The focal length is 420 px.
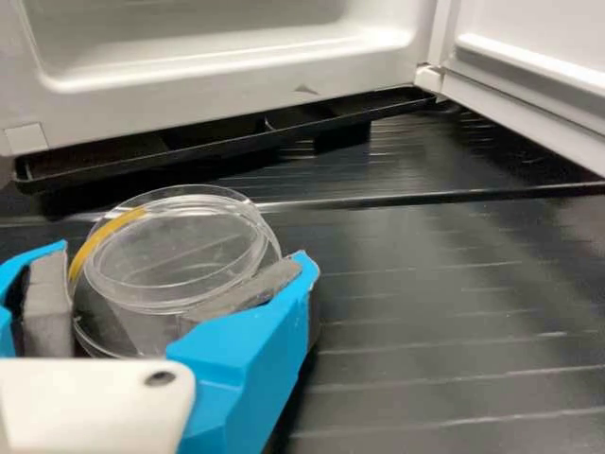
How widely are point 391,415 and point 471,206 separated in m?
0.16

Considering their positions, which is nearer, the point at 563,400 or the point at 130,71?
the point at 563,400

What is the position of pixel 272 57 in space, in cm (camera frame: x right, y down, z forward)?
(-1.9, -12.4, 31.0)

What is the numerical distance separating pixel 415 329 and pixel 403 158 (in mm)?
177

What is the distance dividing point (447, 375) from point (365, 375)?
0.108 ft

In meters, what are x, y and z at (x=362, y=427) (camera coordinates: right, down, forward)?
(0.023, 0.073, 0.156)

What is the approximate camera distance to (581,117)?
0.23 metres

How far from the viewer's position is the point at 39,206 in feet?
0.96

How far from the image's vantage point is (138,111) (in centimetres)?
28.2

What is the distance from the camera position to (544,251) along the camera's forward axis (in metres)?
0.24

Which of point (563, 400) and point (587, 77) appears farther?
point (587, 77)

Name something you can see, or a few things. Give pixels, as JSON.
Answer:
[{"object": "clear petri dish", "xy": [171, 261]}]

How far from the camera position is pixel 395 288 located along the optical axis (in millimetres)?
217

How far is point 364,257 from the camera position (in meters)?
0.24

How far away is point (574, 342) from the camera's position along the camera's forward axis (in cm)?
18.4

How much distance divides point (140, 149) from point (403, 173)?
190mm

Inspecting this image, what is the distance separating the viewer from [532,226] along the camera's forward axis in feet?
0.84

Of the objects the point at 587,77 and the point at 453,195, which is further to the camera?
the point at 453,195
